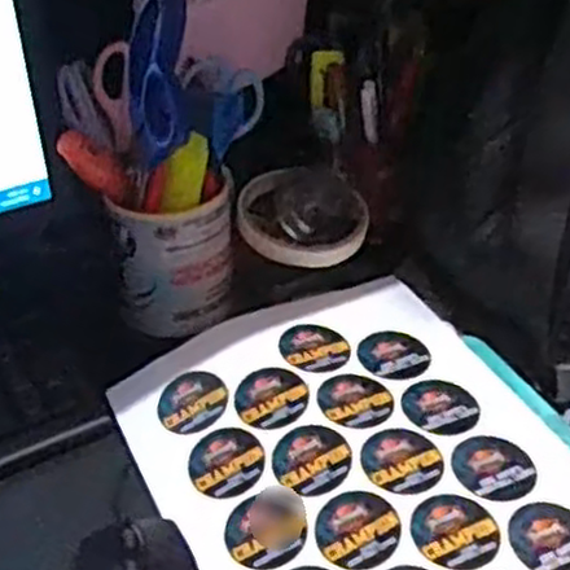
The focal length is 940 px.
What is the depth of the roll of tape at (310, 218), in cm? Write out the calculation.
Endpoints: (235, 218), (369, 218)
Real span ≈ 8.7 cm
Apparent span = 369 − 235 = 134 px
Depth = focal length × real span ÷ apparent span = 940 × 8.7 ÷ 134 = 61.0 cm
